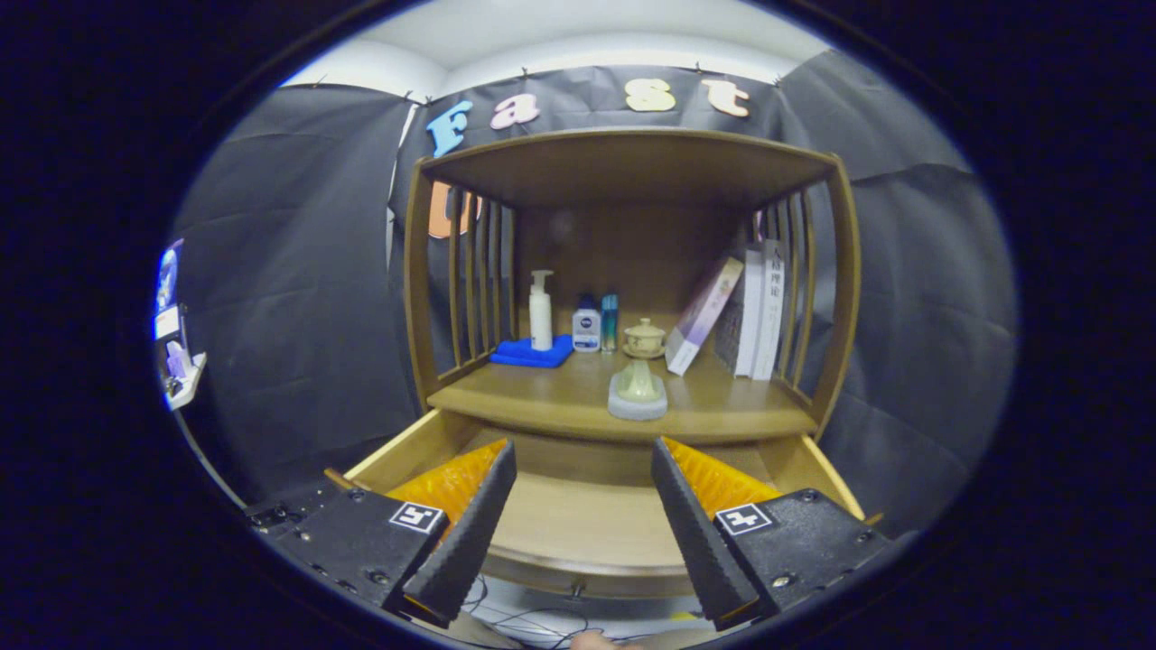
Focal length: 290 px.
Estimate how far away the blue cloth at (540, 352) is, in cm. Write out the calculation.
Real size ≈ 16.4 cm
Endpoints: (490, 358), (572, 349)
Size in the image = √((572 − 490)² + (358 − 349)²) = 82 px
Depth = focal length × real size / size in the image = 290 × 16.4 / 82 = 58.0 cm
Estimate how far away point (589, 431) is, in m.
0.310
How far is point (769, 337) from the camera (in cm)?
41.3
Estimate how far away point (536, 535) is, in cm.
24.4
